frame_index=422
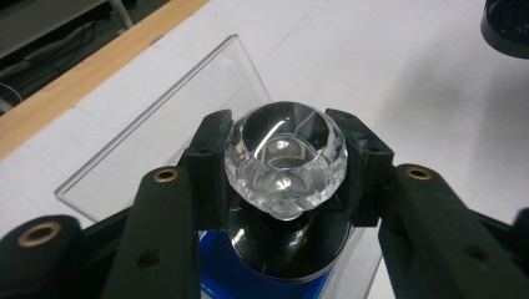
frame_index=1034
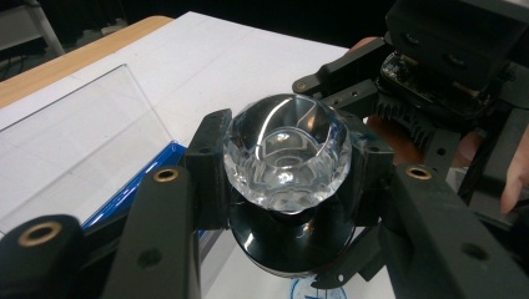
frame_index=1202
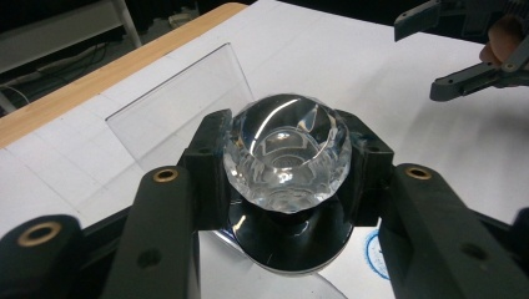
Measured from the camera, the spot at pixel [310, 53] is 42.8 centimetres away.
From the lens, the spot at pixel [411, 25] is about 24.7 centimetres away.
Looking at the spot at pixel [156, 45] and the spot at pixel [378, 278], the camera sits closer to the spot at pixel [378, 278].
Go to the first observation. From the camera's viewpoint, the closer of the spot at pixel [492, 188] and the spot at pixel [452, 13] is the spot at pixel [492, 188].
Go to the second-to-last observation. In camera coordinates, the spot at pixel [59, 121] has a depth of 19.0 centimetres.
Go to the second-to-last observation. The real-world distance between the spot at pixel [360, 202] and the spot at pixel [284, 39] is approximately 46.6 centimetres.
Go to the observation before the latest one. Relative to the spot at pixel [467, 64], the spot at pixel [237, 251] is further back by 11.4 centimetres.
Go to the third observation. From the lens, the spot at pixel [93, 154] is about 29.6 centimetres away.
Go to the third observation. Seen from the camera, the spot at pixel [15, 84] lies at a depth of 140.3 centimetres.
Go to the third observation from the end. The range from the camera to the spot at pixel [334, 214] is 9.8 centimetres.
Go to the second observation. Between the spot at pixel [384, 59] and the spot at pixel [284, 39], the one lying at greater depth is the spot at pixel [284, 39].
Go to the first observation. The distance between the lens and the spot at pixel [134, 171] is 14.6 centimetres.
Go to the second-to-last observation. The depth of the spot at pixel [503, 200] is 11.0 centimetres.
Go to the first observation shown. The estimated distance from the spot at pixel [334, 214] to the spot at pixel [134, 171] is 10.7 centimetres.
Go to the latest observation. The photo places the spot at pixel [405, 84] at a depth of 36.3 centimetres.
